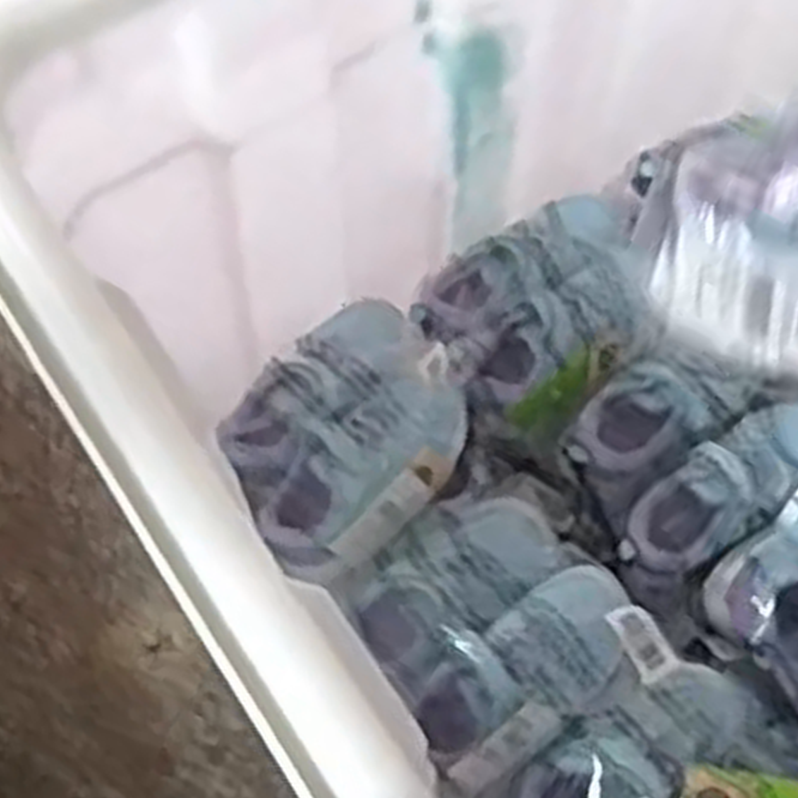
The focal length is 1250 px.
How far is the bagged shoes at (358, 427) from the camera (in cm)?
90.8
